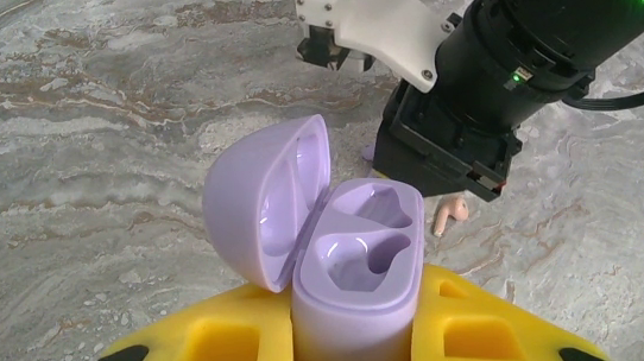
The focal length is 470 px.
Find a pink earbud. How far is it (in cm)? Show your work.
Pixel: (452, 214)
Edges: (432, 223), (465, 201)
Apparent size = √((465 − 432)² + (223 − 201)²) = 40 px
Physical size ≈ 2.7 cm
Distance from the camera = focal length × physical size / apparent size = 470 × 2.7 / 40 = 31.7 cm
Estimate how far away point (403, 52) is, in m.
0.227
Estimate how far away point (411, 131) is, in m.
0.214
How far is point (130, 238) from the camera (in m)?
0.256
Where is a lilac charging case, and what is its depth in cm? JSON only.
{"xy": [357, 261], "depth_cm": 7.7}
